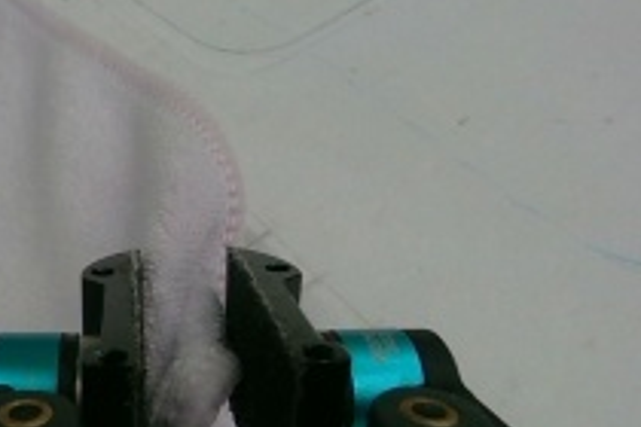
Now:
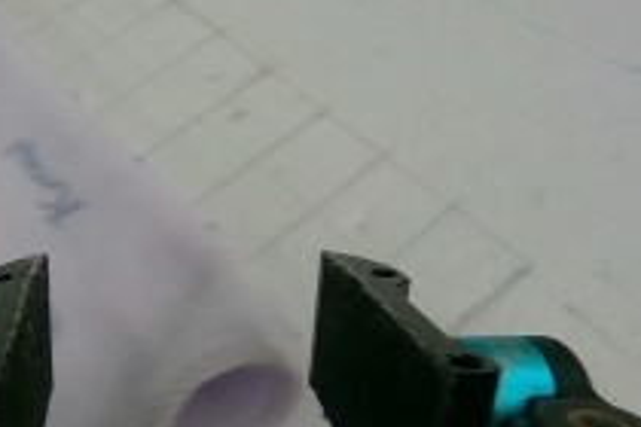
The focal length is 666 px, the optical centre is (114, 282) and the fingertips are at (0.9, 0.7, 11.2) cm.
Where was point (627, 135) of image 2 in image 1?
[598, 325]
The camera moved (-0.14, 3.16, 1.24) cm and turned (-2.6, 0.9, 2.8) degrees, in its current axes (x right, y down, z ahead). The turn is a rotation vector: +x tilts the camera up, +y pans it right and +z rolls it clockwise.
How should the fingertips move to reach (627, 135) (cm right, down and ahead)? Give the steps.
Match in image 1: (598, 325)
Lens distortion: small
Corrected for the turn = (598, 325) rotated by (2.6, -0.9, -2.8) degrees = (582, 271)
Disparity in y = 271 − 135 = 136 px
Pixels from centre = 271 − 282 = -11 px
Depth = (focal length × move down − pixels from centre × move ahead) / disparity = (666 × 3.16 − (-11) × 1.24) / 136 = (2104.56 − (-13.64)) / 136 = 2118.2 / 136 = 15.6 cm
Right of the camera ≈ 12.2 cm
Down from the camera ≈ -3.5 cm
From the fingertips = (right, down, depth) − fingertips = (12.2, -3.5, 15.6) − (0.9, 0.7, 11.2) = (11.3, -4.2, 4.4) cm
Between the fingers? no
